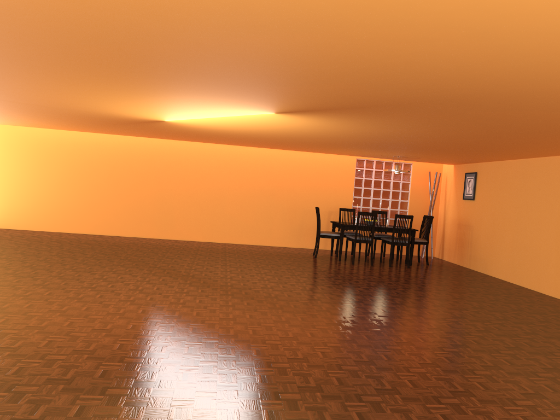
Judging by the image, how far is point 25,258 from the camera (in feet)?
18.4

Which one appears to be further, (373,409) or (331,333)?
(331,333)

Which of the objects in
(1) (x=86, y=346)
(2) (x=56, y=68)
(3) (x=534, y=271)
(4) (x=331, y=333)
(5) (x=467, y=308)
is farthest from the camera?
(3) (x=534, y=271)

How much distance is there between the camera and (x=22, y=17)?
2200 millimetres

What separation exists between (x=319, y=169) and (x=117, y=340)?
6207 millimetres

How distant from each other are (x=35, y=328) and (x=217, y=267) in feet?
9.94

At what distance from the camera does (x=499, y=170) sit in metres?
7.20

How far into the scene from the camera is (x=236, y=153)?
8619mm

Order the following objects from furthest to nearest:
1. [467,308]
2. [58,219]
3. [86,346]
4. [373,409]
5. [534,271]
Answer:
[58,219], [534,271], [467,308], [86,346], [373,409]

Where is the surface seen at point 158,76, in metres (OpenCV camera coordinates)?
(-0.81, -0.89, 3.24)

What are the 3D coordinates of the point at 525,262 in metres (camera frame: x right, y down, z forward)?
(3.26, 0.70, 6.43)

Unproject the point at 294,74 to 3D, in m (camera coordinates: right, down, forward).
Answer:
(0.09, -0.80, 2.86)

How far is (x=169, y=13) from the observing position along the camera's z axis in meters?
2.00

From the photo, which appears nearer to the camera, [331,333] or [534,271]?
[331,333]

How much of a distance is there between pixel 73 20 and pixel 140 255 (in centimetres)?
466

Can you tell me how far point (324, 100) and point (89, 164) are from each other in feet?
19.5

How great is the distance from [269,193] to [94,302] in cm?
508

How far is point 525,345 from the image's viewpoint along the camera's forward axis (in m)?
3.66

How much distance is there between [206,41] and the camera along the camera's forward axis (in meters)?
2.34

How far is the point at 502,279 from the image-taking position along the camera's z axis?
22.7 ft

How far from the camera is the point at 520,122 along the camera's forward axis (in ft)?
12.6

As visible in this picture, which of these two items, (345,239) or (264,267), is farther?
(345,239)

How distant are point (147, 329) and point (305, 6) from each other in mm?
2416
